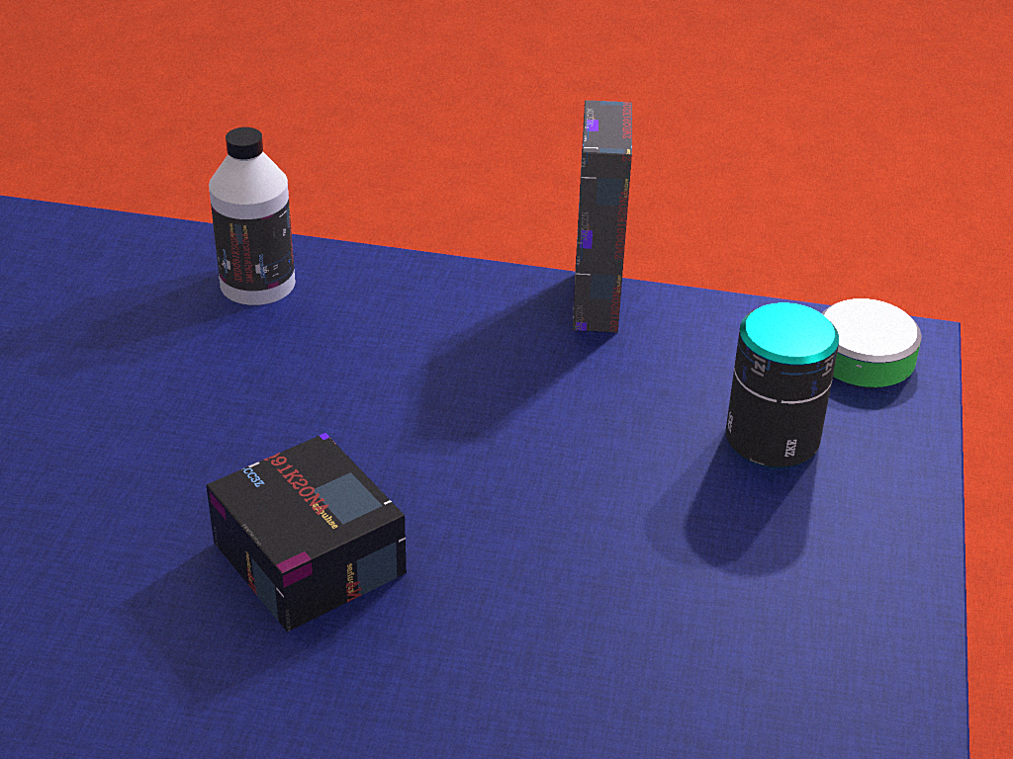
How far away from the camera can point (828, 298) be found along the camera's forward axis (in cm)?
275.7

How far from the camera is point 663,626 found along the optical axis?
113.3 cm

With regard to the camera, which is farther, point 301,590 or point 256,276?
point 256,276

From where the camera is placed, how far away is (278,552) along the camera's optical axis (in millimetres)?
1099

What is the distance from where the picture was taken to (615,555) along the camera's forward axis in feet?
3.889

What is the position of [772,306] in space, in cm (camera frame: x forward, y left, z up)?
(124.0, -20.1, 5.5)

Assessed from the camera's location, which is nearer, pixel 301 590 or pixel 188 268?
pixel 301 590

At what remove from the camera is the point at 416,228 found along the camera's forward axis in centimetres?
289.7

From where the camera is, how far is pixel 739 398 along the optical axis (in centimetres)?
124.0

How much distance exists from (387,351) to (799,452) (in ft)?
1.158

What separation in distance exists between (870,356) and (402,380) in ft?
1.245

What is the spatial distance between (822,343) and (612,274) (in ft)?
0.707

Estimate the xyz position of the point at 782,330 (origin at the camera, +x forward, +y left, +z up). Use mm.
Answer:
(1217, -206, 36)

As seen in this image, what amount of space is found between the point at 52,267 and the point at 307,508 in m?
0.454

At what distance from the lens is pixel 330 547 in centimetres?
110.4

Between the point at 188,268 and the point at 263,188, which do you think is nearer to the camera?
the point at 263,188

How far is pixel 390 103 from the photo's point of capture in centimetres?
323.9
